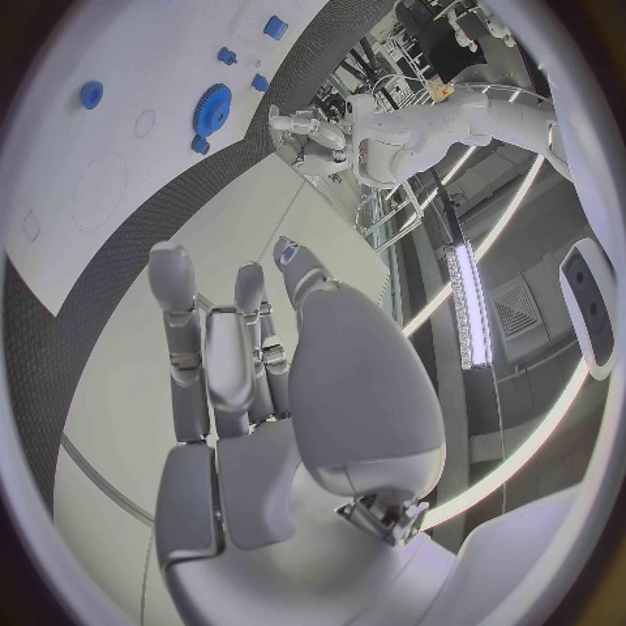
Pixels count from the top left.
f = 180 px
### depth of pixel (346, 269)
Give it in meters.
It's roughly 1.519 m from the lens.

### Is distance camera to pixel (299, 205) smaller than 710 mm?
nope

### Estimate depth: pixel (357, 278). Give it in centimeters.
About 157.4 cm from the camera.

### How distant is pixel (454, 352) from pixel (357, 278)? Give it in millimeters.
Looks like 1592 mm.

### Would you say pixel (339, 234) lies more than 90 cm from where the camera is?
yep

